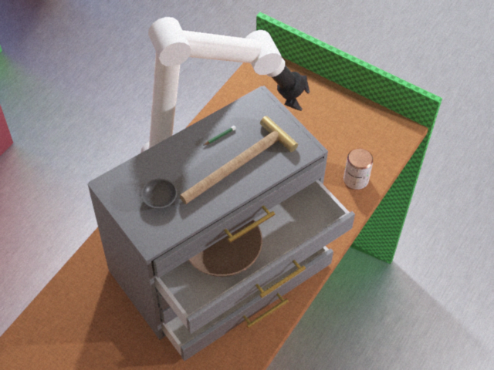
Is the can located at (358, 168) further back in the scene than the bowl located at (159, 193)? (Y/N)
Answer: Y
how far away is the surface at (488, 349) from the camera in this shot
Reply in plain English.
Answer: Looking through the camera, the surface at (488, 349) is about 318 cm away.
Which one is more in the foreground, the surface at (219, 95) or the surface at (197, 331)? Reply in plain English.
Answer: The nearer to the camera, of the surface at (219, 95) and the surface at (197, 331), is the surface at (197, 331).
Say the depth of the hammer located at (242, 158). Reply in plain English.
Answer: The estimated depth of the hammer located at (242, 158) from the camera is 206 cm.
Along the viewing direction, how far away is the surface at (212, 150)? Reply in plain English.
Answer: The camera is separated from the surface at (212, 150) by 210 cm.
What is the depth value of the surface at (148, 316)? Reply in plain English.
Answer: The surface at (148, 316) sits 224 cm from the camera.
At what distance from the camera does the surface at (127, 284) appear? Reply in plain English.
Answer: The range from the camera to the surface at (127, 284) is 225 cm.
